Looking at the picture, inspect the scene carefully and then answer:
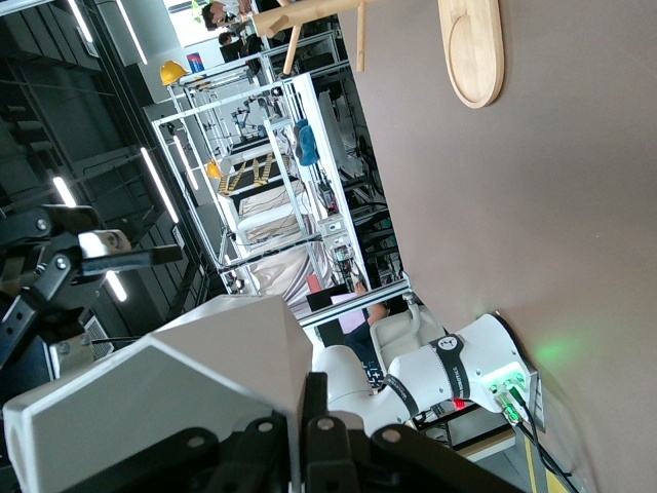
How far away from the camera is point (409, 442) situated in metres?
0.106

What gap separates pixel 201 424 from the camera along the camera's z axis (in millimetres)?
170

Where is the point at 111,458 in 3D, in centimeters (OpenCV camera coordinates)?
(-8.4, 8.0, 15.0)

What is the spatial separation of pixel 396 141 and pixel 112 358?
103.5 centimetres

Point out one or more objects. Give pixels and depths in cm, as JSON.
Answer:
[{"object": "cup", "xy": [155, 412], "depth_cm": 16.0}, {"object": "rack", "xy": [467, 46], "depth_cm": 58.1}]

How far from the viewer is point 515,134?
563mm

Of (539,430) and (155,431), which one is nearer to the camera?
(155,431)

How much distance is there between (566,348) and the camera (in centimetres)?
62.6

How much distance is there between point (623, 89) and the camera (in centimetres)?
37.5

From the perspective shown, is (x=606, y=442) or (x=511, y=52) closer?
(x=511, y=52)

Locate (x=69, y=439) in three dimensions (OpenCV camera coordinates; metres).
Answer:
(-0.096, 0.070, 0.144)

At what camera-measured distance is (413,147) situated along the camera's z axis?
992 millimetres

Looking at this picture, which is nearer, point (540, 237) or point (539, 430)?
point (540, 237)

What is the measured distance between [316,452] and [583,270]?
0.539m

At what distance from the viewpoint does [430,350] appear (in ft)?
2.767

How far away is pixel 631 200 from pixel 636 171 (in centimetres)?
3.4

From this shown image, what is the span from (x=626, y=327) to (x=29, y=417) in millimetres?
577

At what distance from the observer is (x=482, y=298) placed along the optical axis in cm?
88.8
